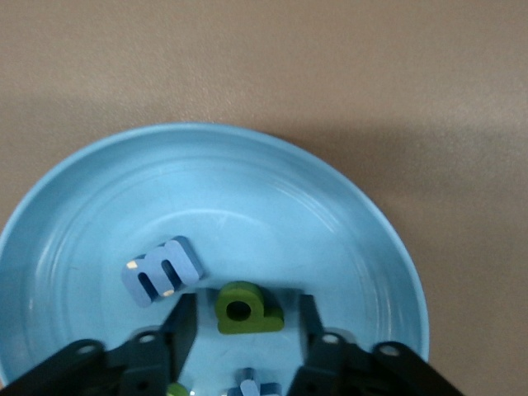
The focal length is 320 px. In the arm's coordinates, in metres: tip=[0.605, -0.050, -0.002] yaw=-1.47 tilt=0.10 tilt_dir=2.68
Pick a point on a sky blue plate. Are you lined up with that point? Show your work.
Sky blue plate: at (272, 190)
Going straight down, the gripper lands at: (246, 322)
Gap right in the picture ≈ 0.014 m
Gap up in the picture ≈ 0.069 m
Picture right, in the arm's axes = (cos(yaw), sin(yaw)) = (cos(-1.47), sin(-1.47)) = (0.101, -0.995)
Picture up, in the arm's axes = (-sin(yaw), cos(yaw)) = (0.995, 0.101)
Move = gap right * picture right + gap up * picture up = 0.014 * (0.101, -0.995) + 0.069 * (0.995, 0.101) = (0.070, -0.007) m
Goal = tip + move = (0.605, -0.050) + (0.070, -0.007) = (0.675, -0.057) m
Length of the move = sqrt(0.070^2 + (-0.007)^2) = 0.070 m
Lined up (within 0.02 m)? 0.070 >= 0.02, so no
